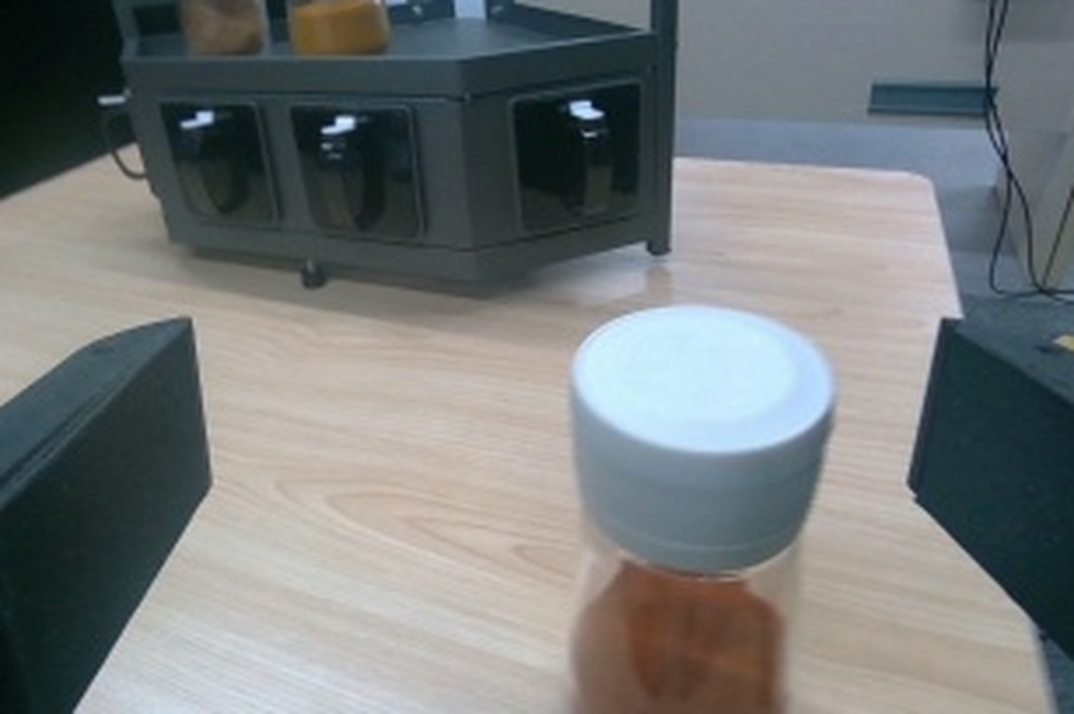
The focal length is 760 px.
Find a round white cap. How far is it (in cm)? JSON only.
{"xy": [701, 386], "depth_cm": 18.5}
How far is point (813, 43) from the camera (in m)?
1.633
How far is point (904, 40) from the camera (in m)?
1.547
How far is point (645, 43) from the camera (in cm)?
49.4
